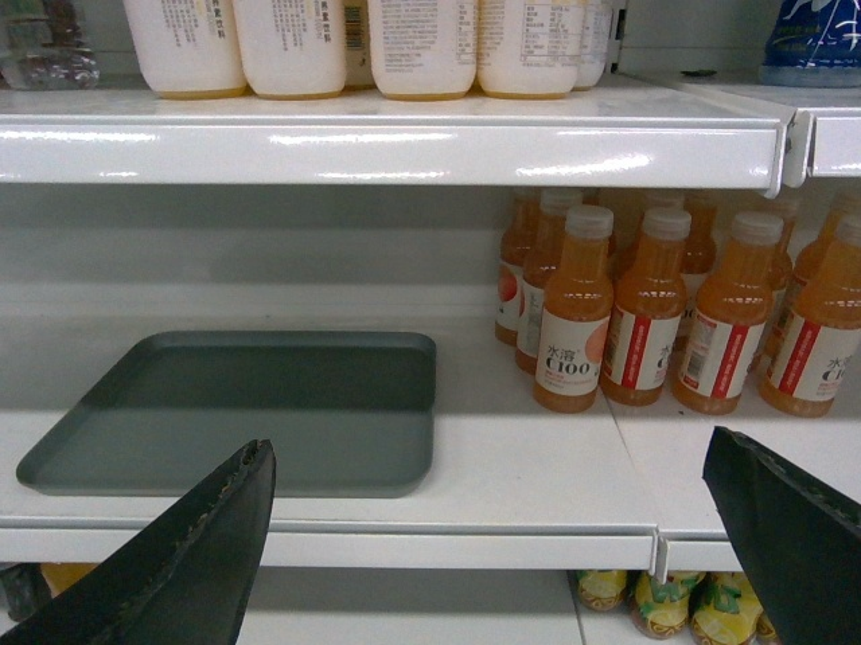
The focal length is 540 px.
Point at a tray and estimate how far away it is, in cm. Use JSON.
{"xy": [320, 429], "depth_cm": 49.7}
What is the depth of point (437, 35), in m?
0.301
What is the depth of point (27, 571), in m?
0.582
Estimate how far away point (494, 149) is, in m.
0.273
